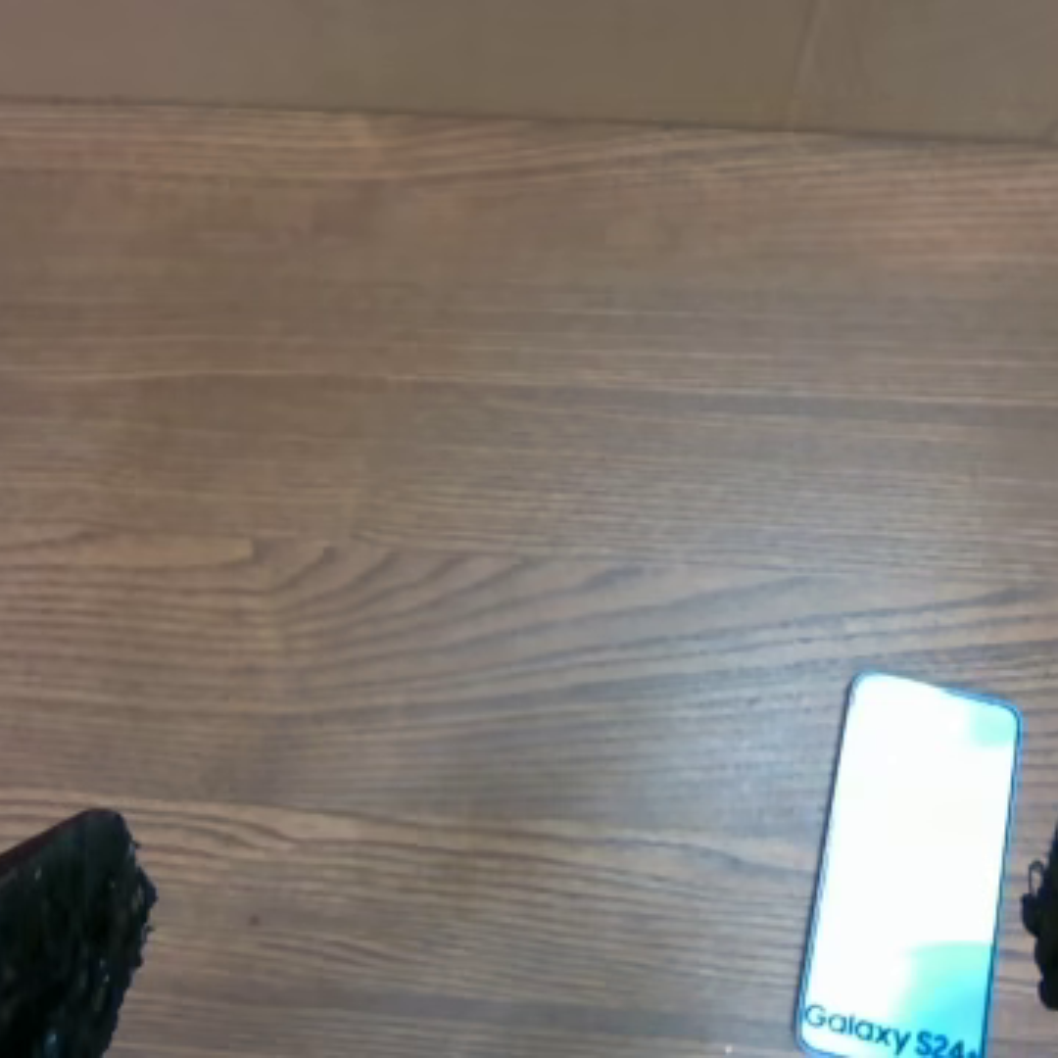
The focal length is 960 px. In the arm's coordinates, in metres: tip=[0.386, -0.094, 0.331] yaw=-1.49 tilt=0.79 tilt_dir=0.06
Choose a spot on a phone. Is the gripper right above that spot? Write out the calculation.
Phone: at (909, 891)
Where the gripper would land: (593, 862)
Offset right in the picture ≈ 0.133 m
Offset up in the picture ≈ -0.012 m
Picture right, in the arm's axes = (cos(yaw), sin(yaw)) = (cos(-1.49), sin(-1.49)) = (0.081, -0.997)
Picture up, in the arm's axes = (-sin(yaw), cos(yaw)) = (0.997, 0.081)
Move = offset right × picture right + offset up × picture up = 0.133 × (0.081, -0.997) + (-0.012) × (0.997, 0.081) = (-0.001, -0.134) m
Goal = tip + move = (0.386, -0.094) + (-0.001, -0.134) = (0.385, -0.228) m
Distance to move = √((-0.001)² + (-0.134)²) = 0.134 m
Lined up (within 0.02 m)? 0.134 ≥ 0.02, so no
